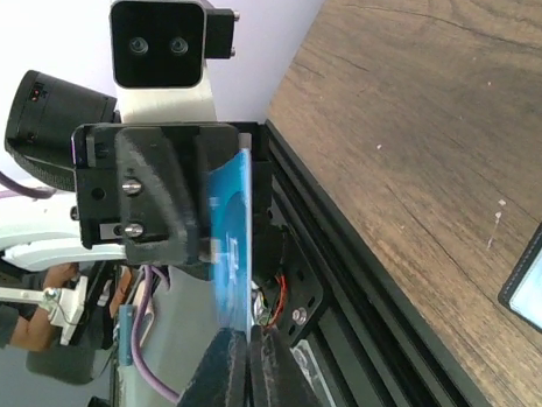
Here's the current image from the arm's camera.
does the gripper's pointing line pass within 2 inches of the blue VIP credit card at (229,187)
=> yes
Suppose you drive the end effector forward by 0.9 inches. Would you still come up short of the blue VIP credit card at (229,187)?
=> yes
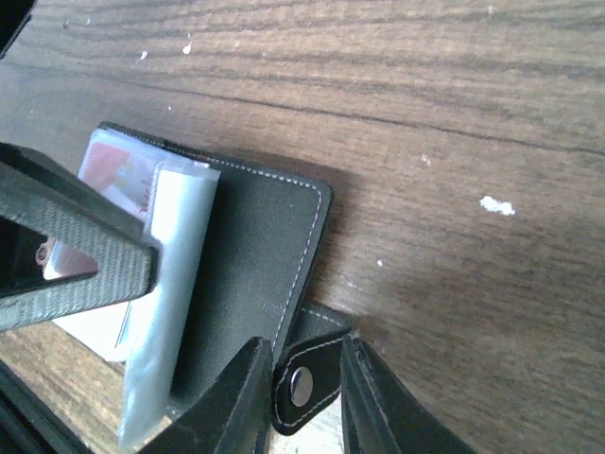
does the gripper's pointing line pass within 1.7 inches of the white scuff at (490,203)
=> no
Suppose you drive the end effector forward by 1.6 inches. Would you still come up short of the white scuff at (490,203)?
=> no
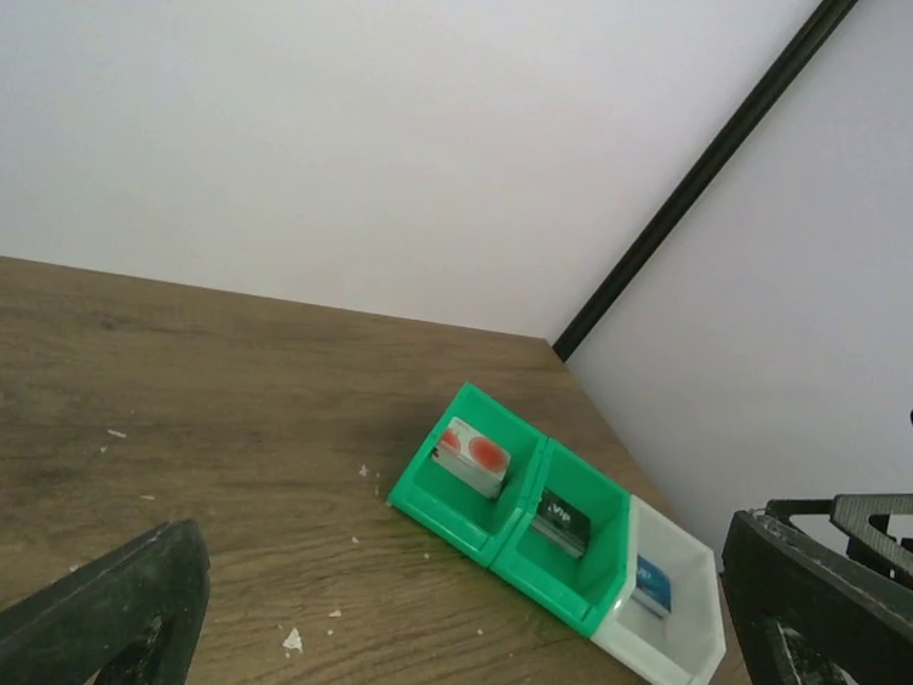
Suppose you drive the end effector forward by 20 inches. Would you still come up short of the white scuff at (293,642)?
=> no
